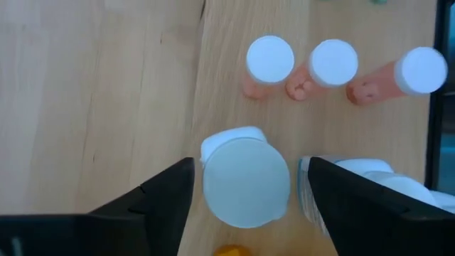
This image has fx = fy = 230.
Compared with the jaws, the white cap at (269,54) is further to the right in the image.
The direction the small pale medicine bottle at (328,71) must move sideways to be horizontally centred in the image is left.
